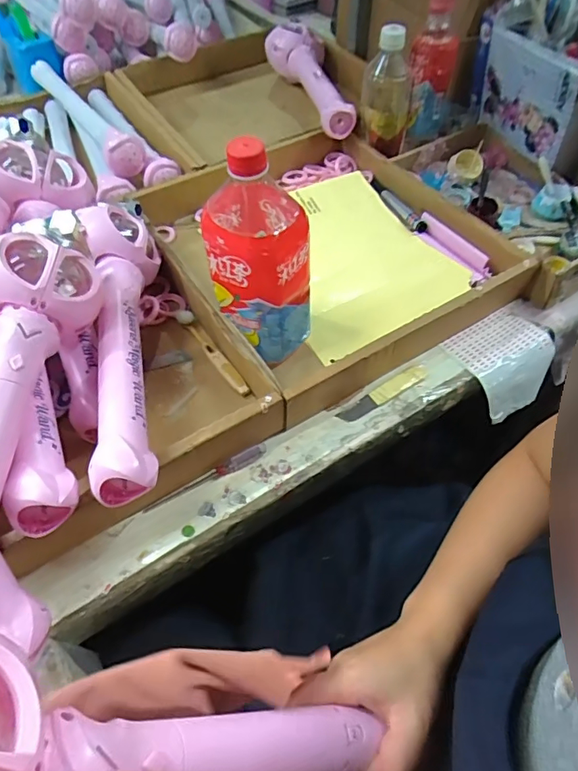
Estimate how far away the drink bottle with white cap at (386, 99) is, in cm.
68.3
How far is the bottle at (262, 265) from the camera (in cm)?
46.6
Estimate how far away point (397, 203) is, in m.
0.67
